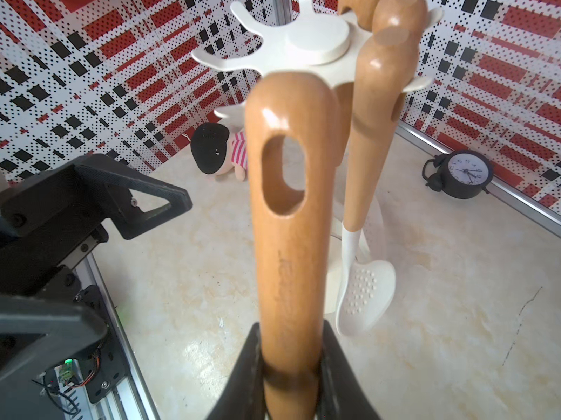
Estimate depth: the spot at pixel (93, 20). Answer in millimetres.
436
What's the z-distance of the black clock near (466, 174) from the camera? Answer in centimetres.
45.0
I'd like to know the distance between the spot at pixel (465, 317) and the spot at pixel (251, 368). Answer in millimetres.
464
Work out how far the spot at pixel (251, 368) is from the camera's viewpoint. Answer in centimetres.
7.0
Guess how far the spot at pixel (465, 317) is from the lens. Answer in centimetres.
38.4
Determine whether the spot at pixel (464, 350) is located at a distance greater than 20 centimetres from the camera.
Yep.
